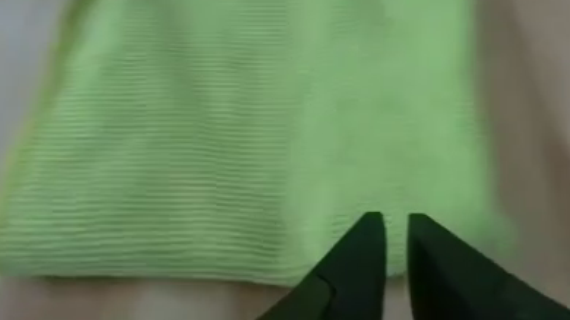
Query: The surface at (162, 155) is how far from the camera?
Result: 0.156 m
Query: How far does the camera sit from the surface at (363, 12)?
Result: 0.176 m
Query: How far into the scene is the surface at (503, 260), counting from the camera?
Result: 0.139 m
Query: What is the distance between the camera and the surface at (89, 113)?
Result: 0.164 m
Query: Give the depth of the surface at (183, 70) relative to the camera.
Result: 0.171 m
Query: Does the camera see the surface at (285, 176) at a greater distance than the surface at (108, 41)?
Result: no
